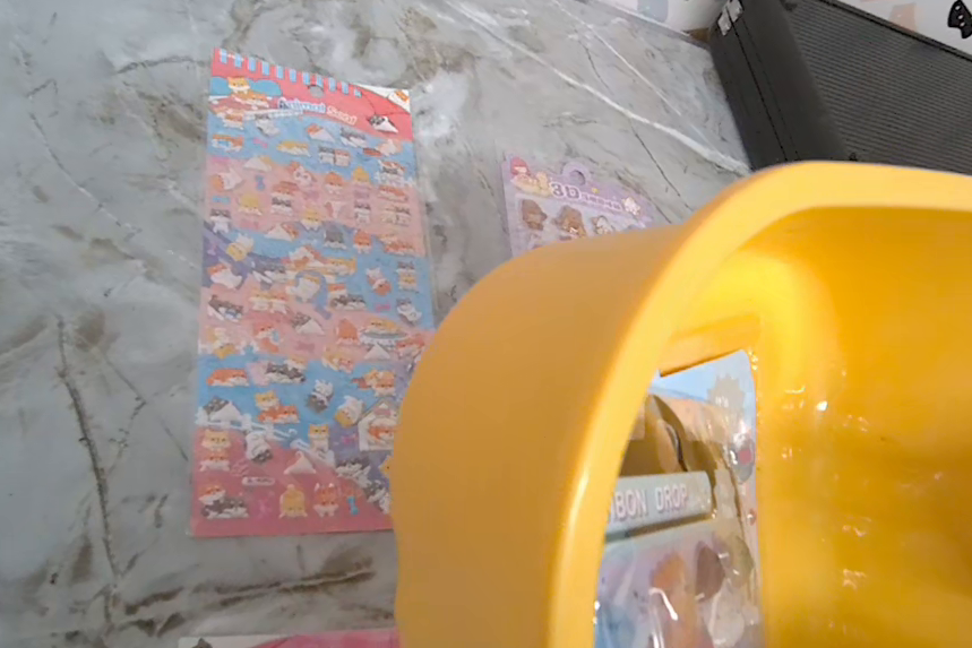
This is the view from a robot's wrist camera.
1. the sticker sheet at 315,313 how wide
91 millimetres
2. Please report the distance between the lens and the sticker sheet at 315,313.
310 millimetres
